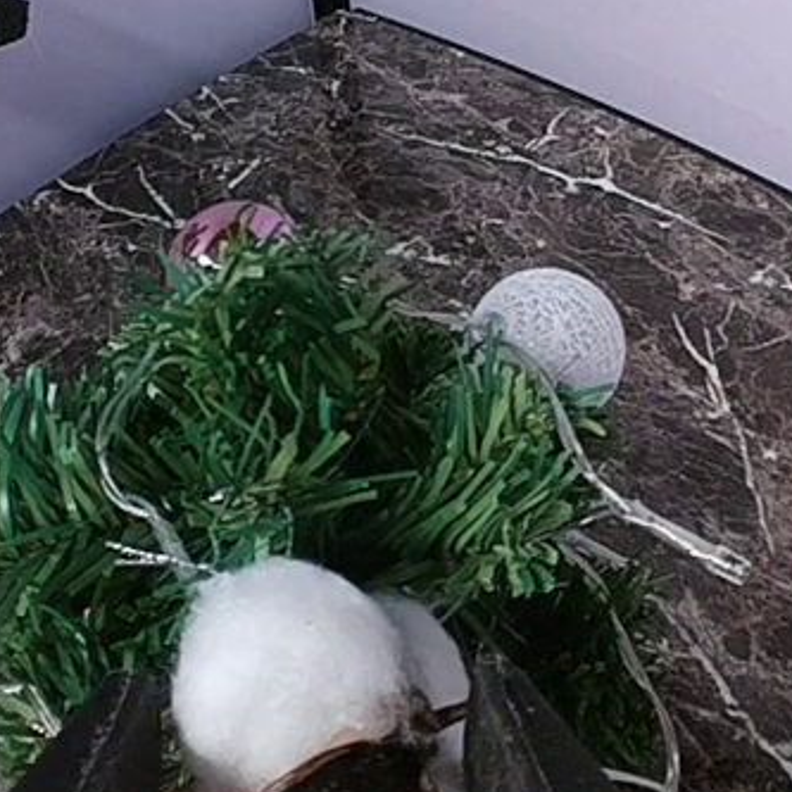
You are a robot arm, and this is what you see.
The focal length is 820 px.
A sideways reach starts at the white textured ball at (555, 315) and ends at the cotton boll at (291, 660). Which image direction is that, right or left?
left

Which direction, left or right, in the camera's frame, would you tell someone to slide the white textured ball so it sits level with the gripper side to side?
left

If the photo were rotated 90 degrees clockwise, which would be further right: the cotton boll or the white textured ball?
the white textured ball

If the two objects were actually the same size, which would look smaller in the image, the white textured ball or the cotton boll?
the white textured ball

